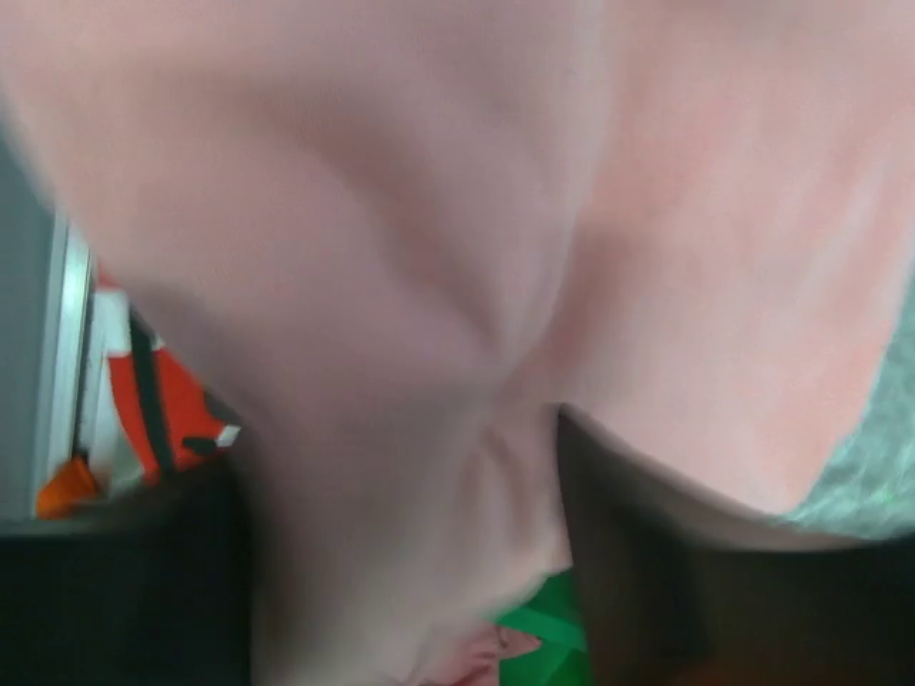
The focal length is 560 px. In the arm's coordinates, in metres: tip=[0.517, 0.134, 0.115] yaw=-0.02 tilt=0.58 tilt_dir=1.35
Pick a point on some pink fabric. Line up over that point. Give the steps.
Pink fabric: at (411, 225)
Spot straight below the gripper: (432, 411)
Gap right in the picture ≈ -0.005 m
Gap up in the picture ≈ 0.048 m
Picture right, in the arm's axes = (cos(yaw), sin(yaw)) = (cos(-0.02), sin(-0.02)) = (1.000, -0.020)
Picture up, in the arm's axes = (-sin(yaw), cos(yaw)) = (0.020, 1.000)
Move = gap right × picture right + gap up × picture up = -0.005 × (1.000, -0.020) + 0.048 × (0.020, 1.000) = (-0.004, 0.048) m
Goal = tip + move = (0.517, 0.134) + (-0.004, 0.048) = (0.513, 0.182) m
Distance to move = √((-0.004)² + 0.048²) = 0.048 m
Lined up already (within 0.02 m)? 0.048 ≥ 0.02, so no
